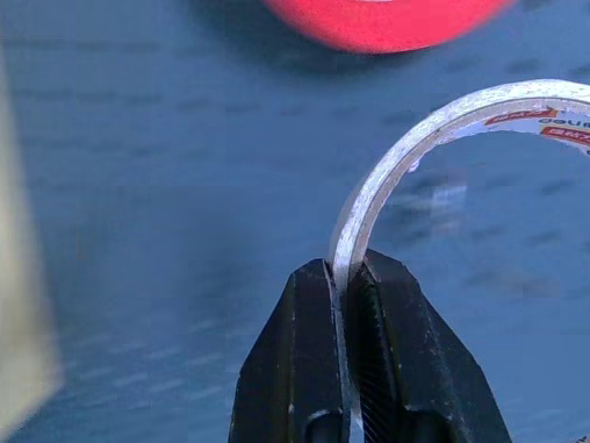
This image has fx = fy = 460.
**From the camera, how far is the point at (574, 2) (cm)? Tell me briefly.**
I'd say 18.9 cm.

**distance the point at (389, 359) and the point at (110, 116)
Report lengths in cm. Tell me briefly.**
My estimate is 22.0 cm.

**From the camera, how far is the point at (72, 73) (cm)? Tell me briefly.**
Looks like 23.7 cm.

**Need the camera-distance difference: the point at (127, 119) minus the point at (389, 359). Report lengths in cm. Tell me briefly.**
Something like 17.4 cm.

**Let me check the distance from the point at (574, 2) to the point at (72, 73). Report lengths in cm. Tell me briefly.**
roughly 23.4 cm

